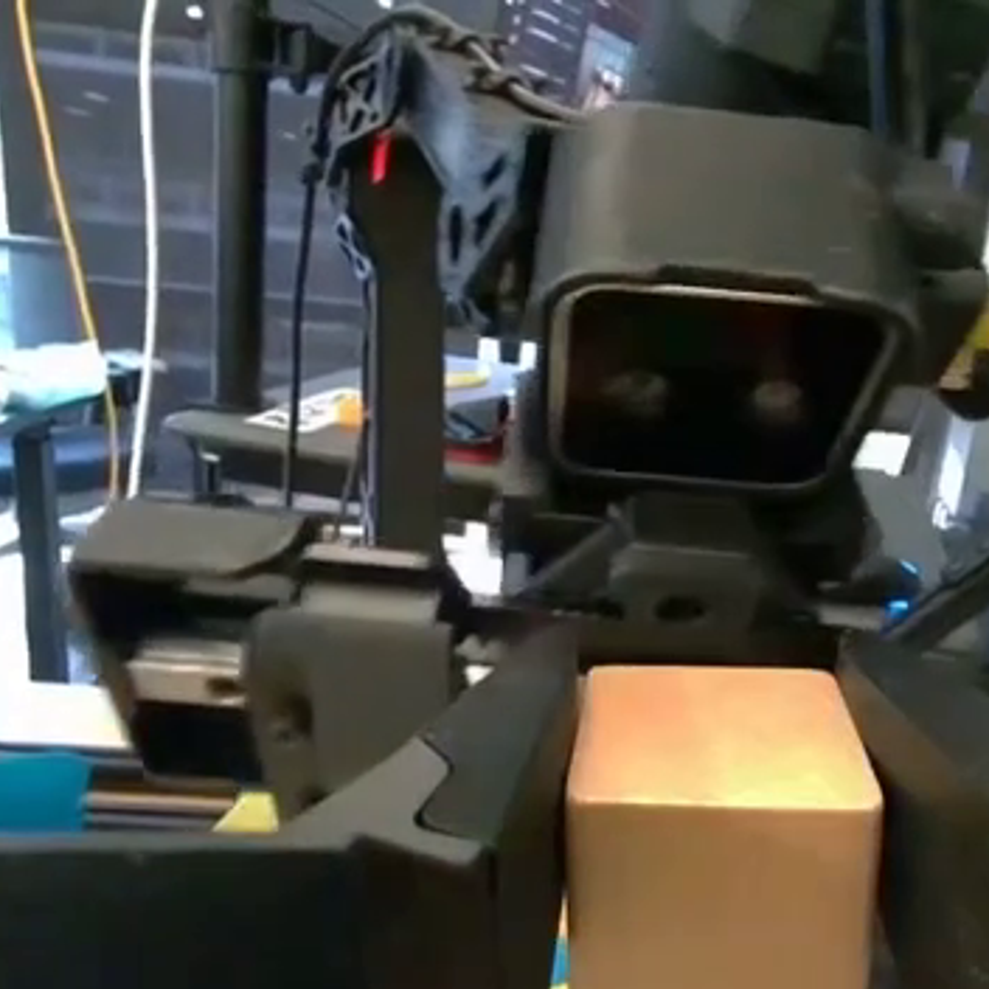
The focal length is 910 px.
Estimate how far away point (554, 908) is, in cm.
8.6
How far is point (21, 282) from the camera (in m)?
2.815
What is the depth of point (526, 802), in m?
0.072
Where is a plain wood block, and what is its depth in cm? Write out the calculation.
Pixel: (717, 824)
Edge pixels: (568, 838), (880, 838)
Size in pixels = 880 - 568 = 312 px
Physical size ≈ 2.9 cm
Distance = focal length × physical size / size in pixels = 910 × 2.9 / 312 = 8.5 cm
